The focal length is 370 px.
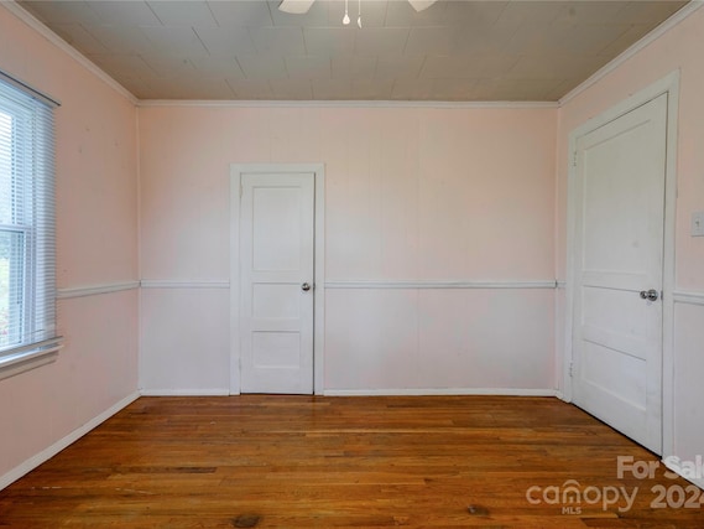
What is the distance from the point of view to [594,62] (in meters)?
2.47

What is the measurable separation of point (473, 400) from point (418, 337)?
0.66 metres

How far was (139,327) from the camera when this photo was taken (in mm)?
3080

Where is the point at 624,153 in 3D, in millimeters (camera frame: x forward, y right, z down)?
(2411, 1780, -729)

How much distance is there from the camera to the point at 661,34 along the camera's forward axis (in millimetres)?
2114

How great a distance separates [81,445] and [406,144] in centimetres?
313

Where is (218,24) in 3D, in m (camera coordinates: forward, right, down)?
(2.05, -0.75, -1.35)

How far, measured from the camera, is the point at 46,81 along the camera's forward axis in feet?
6.99

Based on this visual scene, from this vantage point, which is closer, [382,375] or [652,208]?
[652,208]

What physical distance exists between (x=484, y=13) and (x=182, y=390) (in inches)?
135

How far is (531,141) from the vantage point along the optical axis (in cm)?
309

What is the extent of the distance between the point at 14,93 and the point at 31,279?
3.23 ft

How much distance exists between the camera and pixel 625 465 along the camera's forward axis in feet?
6.85

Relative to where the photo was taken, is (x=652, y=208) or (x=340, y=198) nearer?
(x=652, y=208)

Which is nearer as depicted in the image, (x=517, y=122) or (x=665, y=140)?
(x=665, y=140)

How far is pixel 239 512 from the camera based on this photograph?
1686 mm

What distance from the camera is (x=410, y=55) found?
7.73ft

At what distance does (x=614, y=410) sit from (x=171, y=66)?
383 cm

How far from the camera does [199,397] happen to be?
3.06 meters

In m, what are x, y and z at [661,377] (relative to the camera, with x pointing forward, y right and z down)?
(2.13, 1.79, 0.65)

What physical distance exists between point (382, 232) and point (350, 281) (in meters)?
0.50
